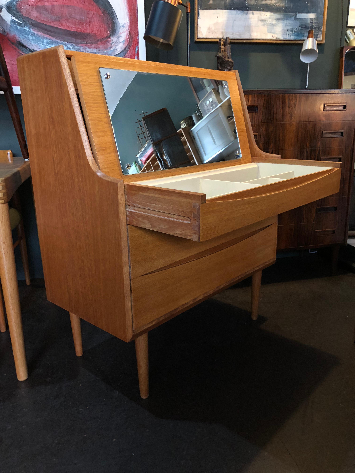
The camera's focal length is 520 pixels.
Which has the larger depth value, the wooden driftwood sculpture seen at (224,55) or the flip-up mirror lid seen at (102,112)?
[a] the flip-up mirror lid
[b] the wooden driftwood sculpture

b

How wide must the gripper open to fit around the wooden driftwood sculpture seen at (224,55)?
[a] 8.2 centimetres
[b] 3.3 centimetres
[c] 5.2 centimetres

a

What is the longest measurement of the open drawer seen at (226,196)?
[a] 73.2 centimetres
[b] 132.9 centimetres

a

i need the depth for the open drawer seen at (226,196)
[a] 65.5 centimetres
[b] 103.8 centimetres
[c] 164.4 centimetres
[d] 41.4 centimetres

c

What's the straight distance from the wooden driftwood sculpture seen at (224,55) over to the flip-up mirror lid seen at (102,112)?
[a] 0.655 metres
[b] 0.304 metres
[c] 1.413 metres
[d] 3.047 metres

c

